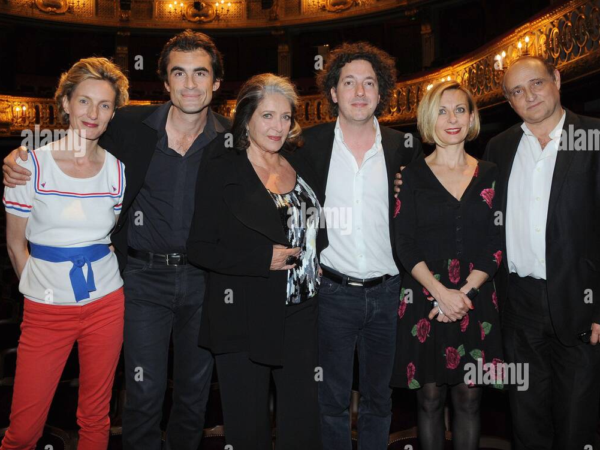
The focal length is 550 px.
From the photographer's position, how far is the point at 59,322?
2.18 meters

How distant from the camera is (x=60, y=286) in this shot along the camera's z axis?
217cm

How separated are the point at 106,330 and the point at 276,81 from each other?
123 centimetres

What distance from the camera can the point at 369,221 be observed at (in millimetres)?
2456

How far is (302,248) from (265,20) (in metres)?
15.6

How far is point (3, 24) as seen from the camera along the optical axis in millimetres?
16169

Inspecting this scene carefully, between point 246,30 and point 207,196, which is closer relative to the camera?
point 207,196

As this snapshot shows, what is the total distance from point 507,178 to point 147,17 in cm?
1639

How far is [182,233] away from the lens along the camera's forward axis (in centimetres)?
245

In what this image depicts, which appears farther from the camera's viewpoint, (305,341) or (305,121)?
(305,121)

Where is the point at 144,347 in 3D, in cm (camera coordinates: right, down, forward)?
(-67, 53, 240)

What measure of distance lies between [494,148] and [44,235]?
1998mm

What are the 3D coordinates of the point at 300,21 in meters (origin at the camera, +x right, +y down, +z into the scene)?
(0.01, -5.85, 16.15)

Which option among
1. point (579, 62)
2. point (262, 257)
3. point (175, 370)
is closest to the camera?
point (262, 257)

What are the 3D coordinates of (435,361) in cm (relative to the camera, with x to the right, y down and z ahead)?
(57, 58, 229)

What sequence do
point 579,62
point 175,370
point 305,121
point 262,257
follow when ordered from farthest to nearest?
point 305,121 → point 579,62 → point 175,370 → point 262,257

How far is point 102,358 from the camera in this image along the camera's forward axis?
2.27 metres

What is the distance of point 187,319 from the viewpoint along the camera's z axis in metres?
2.47

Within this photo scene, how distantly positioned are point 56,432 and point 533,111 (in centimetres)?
276

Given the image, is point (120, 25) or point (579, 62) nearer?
point (579, 62)

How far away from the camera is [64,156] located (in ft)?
7.50

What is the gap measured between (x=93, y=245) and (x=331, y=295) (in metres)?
1.01

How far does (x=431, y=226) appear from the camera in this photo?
7.76 feet
